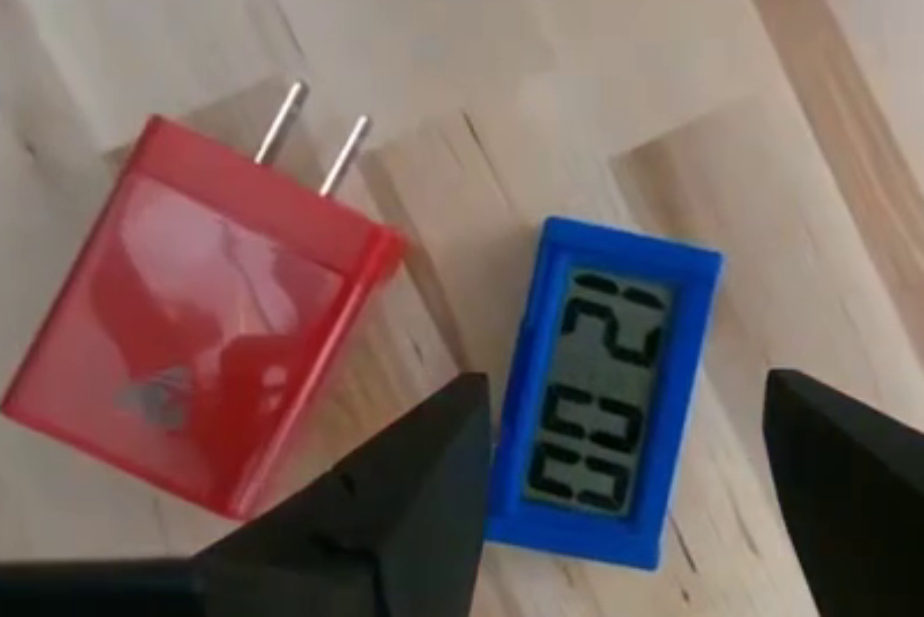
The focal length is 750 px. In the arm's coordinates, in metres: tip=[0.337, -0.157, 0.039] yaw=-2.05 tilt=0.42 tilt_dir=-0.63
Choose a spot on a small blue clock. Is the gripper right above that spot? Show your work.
Small blue clock: pixel (604, 391)
Going straight down, the gripper lands at: (621, 382)
Error right in the image ~ -0.003 m
Error up in the image ~ -0.001 m
Image right, in the arm's axes = (cos(yaw), sin(yaw)) = (cos(-2.05), sin(-2.05)) = (-0.461, -0.887)
Image up, in the arm's axes = (-sin(yaw), cos(yaw)) = (0.887, -0.461)
Move = error right * image right + error up * image up = -0.003 * (-0.461, -0.887) + (-0.001) * (0.887, -0.461) = (0.000, 0.003) m
New position = tip + move = (0.337, -0.157) + (0.000, 0.003) = (0.337, -0.154) m
Length of the move = sqrt(0.000**2 + 0.003**2) = 0.003 m
Lined up (within 0.02 m)? 0.003 < 0.02, so yes
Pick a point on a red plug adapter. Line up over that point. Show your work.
Red plug adapter: pixel (199, 326)
Going straight down, the gripper lands at: (621, 382)
Error right in the image ~ -0.067 m
Error up in the image ~ 0.010 m
Image right, in the arm's axes = (cos(yaw), sin(yaw)) = (cos(-2.05), sin(-2.05)) = (-0.461, -0.887)
Image up, in the arm's axes = (-sin(yaw), cos(yaw)) = (0.887, -0.461)
Move = error right * image right + error up * image up = -0.067 * (-0.461, -0.887) + 0.010 * (0.887, -0.461) = (0.040, 0.055) m
New position = tip + move = (0.337, -0.157) + (0.040, 0.055) = (0.377, -0.102) m
Length of the move = sqrt(0.040**2 + 0.055**2) = 0.068 m
Lined up already (within 0.02 m)? 0.068 >= 0.02, so no
